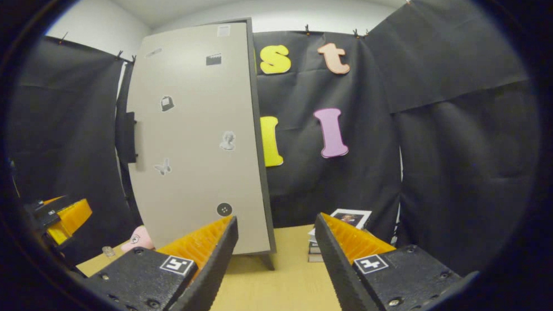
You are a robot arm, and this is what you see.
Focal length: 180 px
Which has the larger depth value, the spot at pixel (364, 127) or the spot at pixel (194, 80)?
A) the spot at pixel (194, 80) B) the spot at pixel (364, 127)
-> B)
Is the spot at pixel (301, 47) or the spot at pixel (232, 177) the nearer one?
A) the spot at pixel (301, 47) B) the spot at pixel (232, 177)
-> B)
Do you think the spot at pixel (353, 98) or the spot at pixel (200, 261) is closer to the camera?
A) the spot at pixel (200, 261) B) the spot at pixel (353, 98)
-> A)
